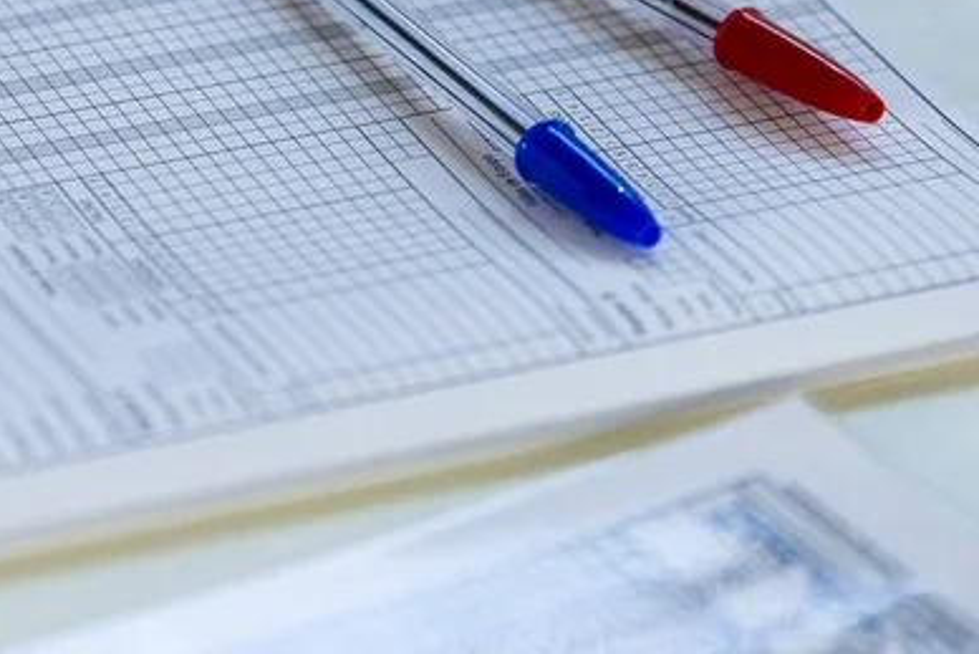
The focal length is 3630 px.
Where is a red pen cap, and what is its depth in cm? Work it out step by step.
Position in the image: (791, 66)
Opposite edges: (720, 26), (881, 114)
Apparent size = √((881 − 720)² + (114 − 26)²) = 183 px
True size ≈ 3.7 cm
Distance from the camera = focal length × true size ÷ apparent size = 3630 × 3.7 ÷ 183 = 73.4 cm
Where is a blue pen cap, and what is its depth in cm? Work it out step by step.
Position in the image: (586, 183)
Opposite edges: (523, 135), (657, 241)
Apparent size = √((657 − 523)² + (241 − 135)²) = 171 px
True size ≈ 3.3 cm
Distance from the camera = focal length × true size ÷ apparent size = 3630 × 3.3 ÷ 171 = 70.1 cm
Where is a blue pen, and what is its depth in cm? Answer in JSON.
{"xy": [435, 61], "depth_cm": 73.8}
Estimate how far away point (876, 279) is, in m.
0.691
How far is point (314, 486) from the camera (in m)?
0.648
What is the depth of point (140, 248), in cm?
68.8
